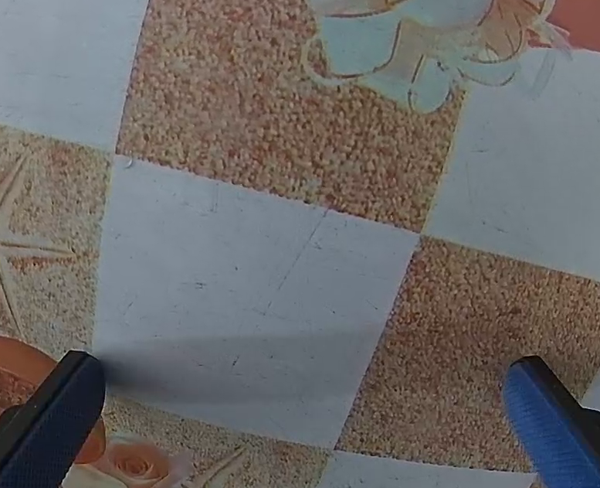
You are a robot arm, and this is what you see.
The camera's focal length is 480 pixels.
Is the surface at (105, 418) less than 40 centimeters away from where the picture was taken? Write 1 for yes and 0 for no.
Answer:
1
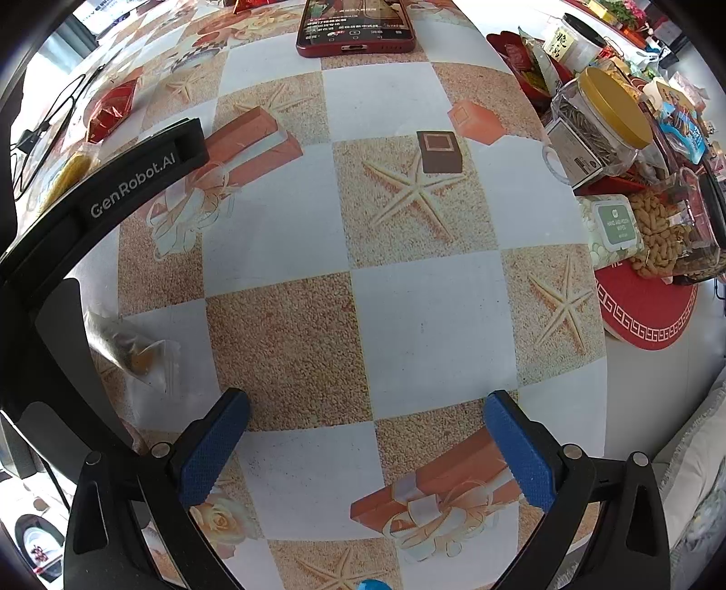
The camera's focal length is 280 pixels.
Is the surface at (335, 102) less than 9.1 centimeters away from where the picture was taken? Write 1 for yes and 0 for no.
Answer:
0
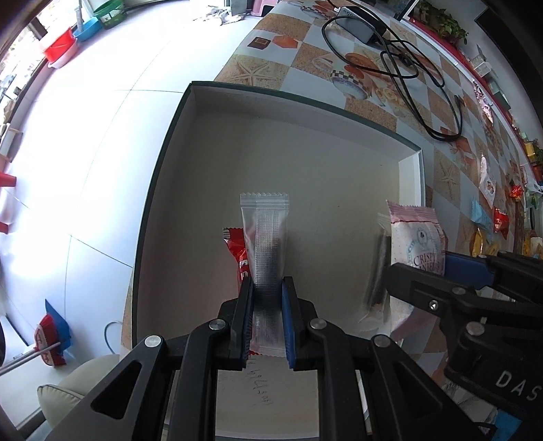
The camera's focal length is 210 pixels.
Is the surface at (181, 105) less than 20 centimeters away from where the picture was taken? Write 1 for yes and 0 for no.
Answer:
1
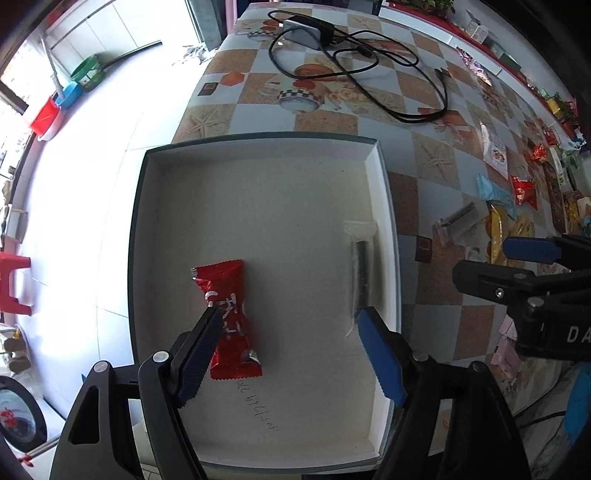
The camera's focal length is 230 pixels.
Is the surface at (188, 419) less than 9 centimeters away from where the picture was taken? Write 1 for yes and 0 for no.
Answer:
0
